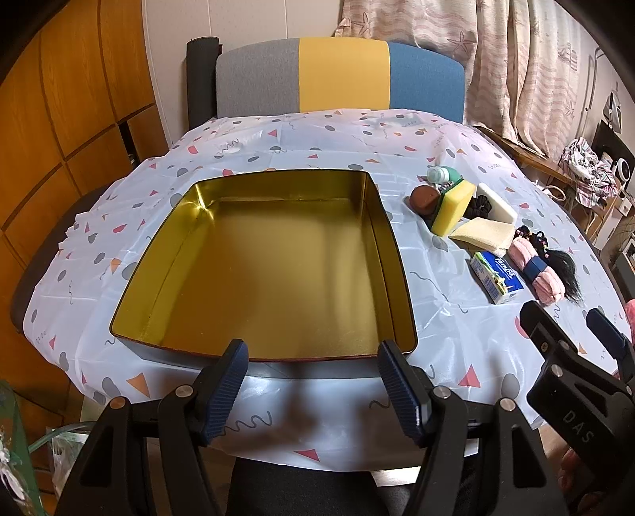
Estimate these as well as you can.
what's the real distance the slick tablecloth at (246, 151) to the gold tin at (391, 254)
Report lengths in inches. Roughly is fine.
19 in
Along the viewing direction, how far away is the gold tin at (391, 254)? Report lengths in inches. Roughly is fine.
9 in
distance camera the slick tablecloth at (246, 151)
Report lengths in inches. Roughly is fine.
21 in
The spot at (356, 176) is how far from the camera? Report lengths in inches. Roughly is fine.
13 in
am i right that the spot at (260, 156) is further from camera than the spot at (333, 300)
yes
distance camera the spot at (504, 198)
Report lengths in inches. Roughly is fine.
16 in
